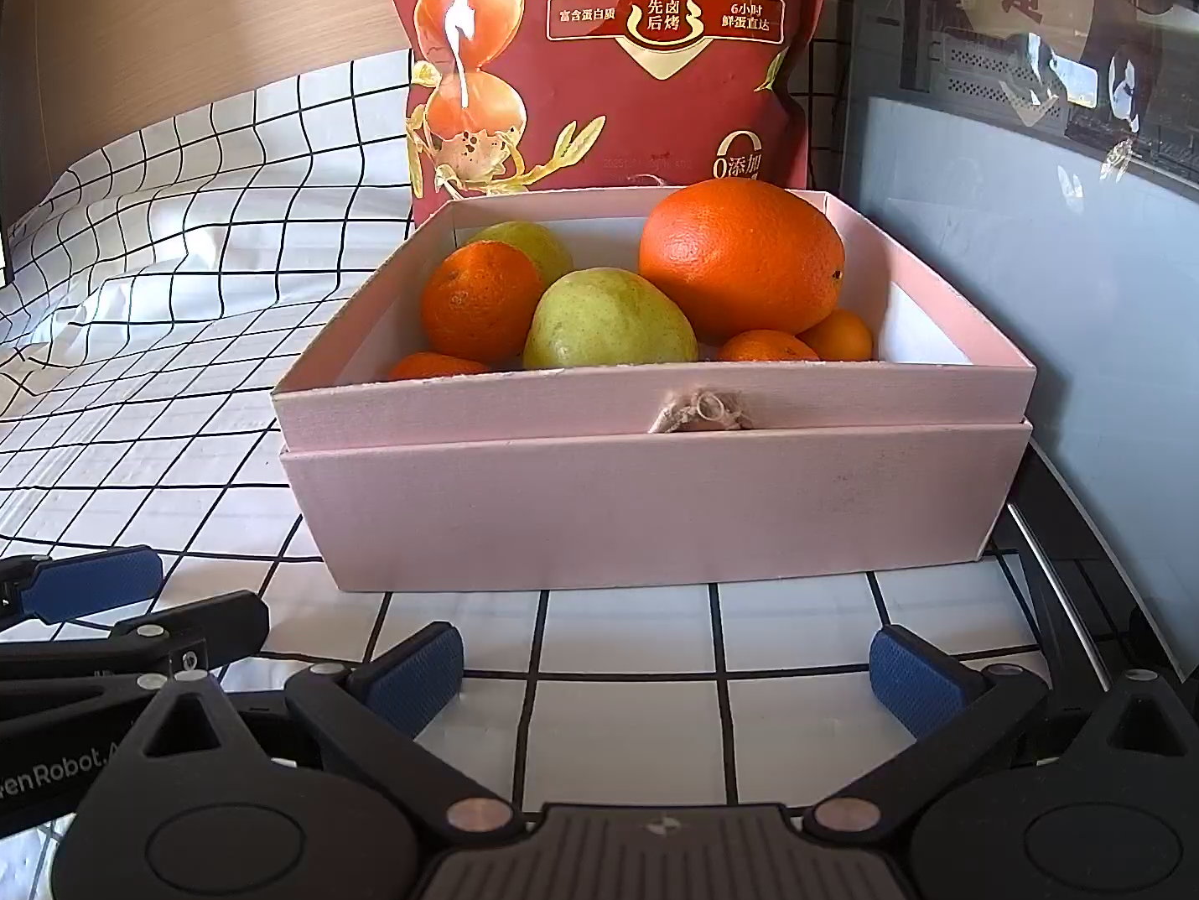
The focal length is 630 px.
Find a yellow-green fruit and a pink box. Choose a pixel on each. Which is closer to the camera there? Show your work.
Yellow-green fruit: pixel (603, 314), depth ~ 18.8 cm
Pink box: pixel (490, 481), depth ~ 14.6 cm
Depths: 14.6 < 18.8
Closer: pink box
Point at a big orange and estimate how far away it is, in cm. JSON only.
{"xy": [742, 253], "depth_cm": 20.4}
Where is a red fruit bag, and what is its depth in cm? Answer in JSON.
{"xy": [583, 53], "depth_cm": 25.6}
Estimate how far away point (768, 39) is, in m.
0.240
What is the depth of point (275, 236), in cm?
35.4
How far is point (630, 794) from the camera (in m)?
0.125
